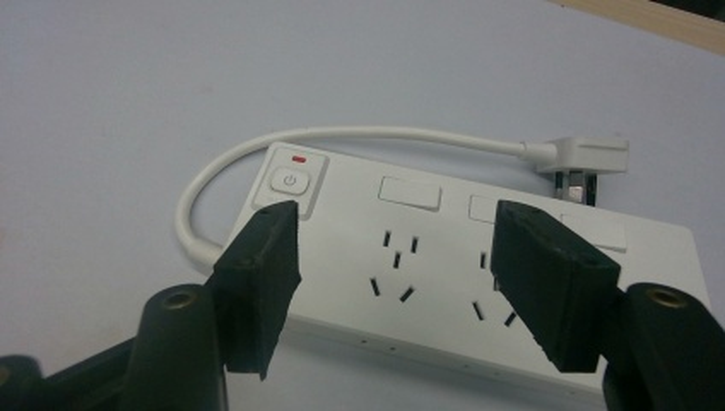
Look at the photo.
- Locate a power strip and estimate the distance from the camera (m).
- (445, 283), 0.161 meters
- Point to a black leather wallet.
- I don't see any black leather wallet in this image.
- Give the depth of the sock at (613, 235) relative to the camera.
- I'd need a view that shows the sock, and this one doesn't.
